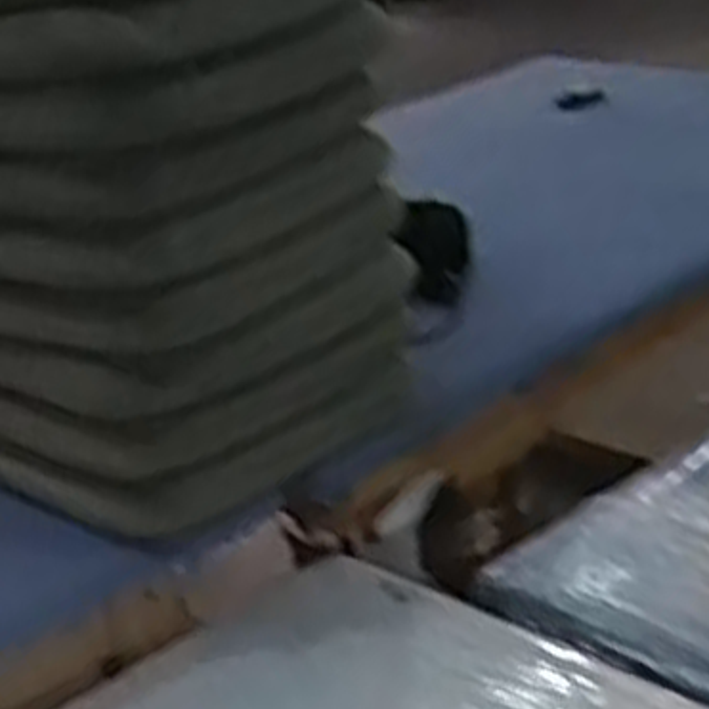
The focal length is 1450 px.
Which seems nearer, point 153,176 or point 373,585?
point 153,176

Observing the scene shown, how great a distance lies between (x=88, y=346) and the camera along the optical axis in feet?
5.017

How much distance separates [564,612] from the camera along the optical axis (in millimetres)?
1466

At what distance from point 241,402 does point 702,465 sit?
2.002 ft

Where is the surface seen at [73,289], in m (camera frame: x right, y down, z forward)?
(-0.284, -0.064, 1.494)

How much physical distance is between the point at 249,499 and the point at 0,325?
0.322 metres

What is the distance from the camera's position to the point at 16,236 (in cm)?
147.6

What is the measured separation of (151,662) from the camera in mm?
1434

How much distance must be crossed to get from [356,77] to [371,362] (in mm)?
309

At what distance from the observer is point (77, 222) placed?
144.4 cm

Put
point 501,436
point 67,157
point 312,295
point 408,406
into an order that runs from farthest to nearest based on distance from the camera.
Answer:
point 501,436 > point 408,406 > point 312,295 > point 67,157

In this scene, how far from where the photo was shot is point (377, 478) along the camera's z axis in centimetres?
167.0

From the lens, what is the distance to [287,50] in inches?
57.05

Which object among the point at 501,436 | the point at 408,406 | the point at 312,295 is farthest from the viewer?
the point at 501,436

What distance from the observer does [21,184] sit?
1442 millimetres

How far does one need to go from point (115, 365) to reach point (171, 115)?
0.838 ft

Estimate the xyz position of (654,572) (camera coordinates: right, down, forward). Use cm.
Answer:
(31.4, 22.7, 149.1)

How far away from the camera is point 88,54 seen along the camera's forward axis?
1.321 metres

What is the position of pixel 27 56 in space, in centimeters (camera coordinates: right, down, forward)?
(-28.8, -26.1, 133.3)

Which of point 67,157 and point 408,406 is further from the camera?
point 408,406

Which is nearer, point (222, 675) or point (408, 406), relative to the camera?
point (222, 675)

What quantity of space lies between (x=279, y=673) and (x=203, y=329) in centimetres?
35.7

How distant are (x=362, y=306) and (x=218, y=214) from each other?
0.223 meters
